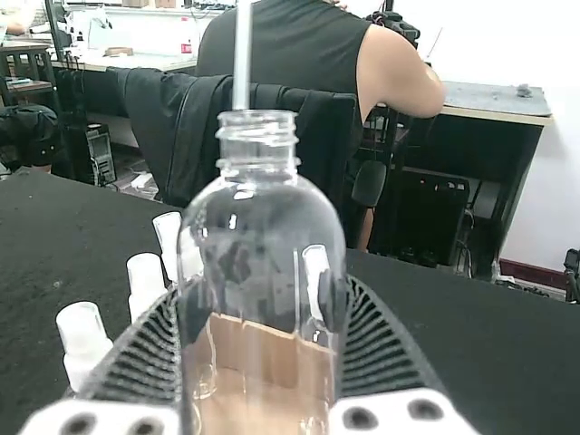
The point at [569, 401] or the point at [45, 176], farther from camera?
point at [45, 176]
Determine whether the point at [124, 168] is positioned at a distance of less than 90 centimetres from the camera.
No
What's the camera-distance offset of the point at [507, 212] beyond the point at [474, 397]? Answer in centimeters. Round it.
131
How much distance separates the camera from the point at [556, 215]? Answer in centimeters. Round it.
150
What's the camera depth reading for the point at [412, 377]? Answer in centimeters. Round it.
8
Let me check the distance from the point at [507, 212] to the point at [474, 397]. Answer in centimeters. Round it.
150
